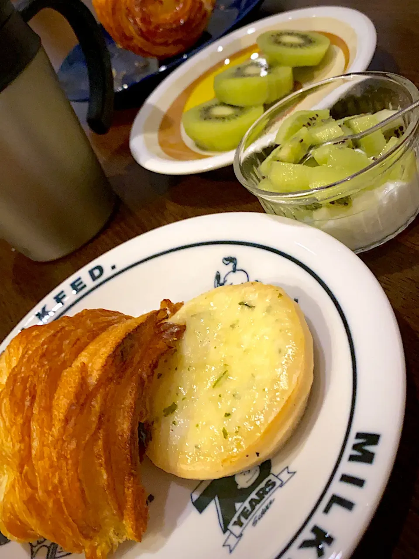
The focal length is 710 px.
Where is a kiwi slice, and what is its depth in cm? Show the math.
Location: (219, 124)
Opposite edges: (184, 129), (261, 115)
Size in the image = sqrt((261 - 184)^2 + (129 - 115)^2) = 78 px
True size ≈ 4.6 cm
Depth = focal length * true size / size in the image = 710 * 4.6 / 78 = 41.9 cm
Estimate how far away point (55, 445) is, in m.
0.282
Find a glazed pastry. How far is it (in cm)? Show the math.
Location: (230, 382)
Opposite edges: (183, 476), (277, 287)
Size in the image = sqrt((277 - 183)^2 + (476 - 287)^2) = 211 px
True size ≈ 8.8 cm
Depth = focal length * true size / size in the image = 710 * 8.8 / 211 = 29.6 cm
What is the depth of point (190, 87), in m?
0.486
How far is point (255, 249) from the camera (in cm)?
33.7
